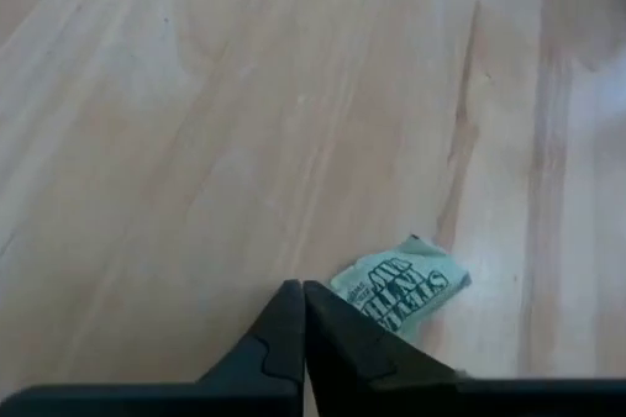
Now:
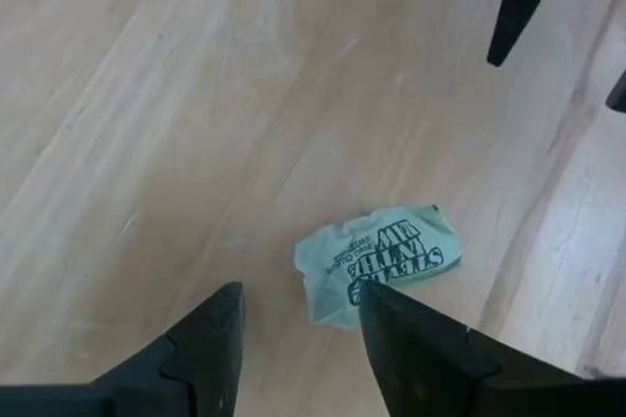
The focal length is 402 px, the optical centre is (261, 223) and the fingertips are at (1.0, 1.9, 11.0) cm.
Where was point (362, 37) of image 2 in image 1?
[259, 62]
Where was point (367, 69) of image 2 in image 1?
[268, 88]
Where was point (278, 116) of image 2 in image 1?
[180, 135]
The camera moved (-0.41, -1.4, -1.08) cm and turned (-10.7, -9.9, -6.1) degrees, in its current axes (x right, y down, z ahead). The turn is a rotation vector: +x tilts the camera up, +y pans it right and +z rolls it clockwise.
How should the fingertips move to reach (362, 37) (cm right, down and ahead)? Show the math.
In image 1: (259, 62)
Lens distortion: small
Without the rotation = (259, 62) rotated by (10.7, 9.9, 6.1) degrees = (356, -33)
Disparity in y = -33 - 37 = -70 px
Pixels from centre = -33 - 223 = -256 px
Depth = (focal length * move down - pixels from centre * move ahead) / disparity = (402 * (-1.4) - (-256) * (-1.08)) / (-70) = (-562.8 - 276.48) / (-70) = -839.28 / (-70) = 12.0 cm
Right of the camera = (x - centre x) * depth / focal length = (362 - 261) * 12.0 / 402 = 3.0 cm
Down from the camera = (y - centre y) * depth / focal length = (37 - 223) * 12.0 / 402 = -5.6 cm
Offset = (right, down, depth) - fingertips = (3.0, -5.6, 12.0) - (1.0, 1.9, 11.0) = (2.0, -7.5, 1.0) cm
Would closing now pinch that exact spot? no
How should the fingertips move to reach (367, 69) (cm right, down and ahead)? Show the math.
In image 1: (268, 88)
Lens distortion: small
Without the rotation = (268, 88) rotated by (10.7, 9.9, 6.1) degrees = (363, -1)
Disparity in y = -1 - 69 = -70 px
Pixels from centre = -1 - 223 = -224 px
Depth = (focal length * move down - pixels from centre * move ahead) / disparity = (402 * (-1.4) - (-224) * (-1.08)) / (-70) = (-562.8 - 241.92) / (-70) = -804.72 / (-70) = 11.5 cm
Right of the camera = (x - centre x) * depth / focal length = (367 - 261) * 11.5 / 402 = 3.0 cm
Down from the camera = (y - centre y) * depth / focal length = (69 - 223) * 11.5 / 402 = -4.4 cm
Offset = (right, down, depth) - fingertips = (3.0, -4.4, 11.5) - (1.0, 1.9, 11.0) = (2.0, -6.3, 0.5) cm
Would closing now pinch that exact spot? no
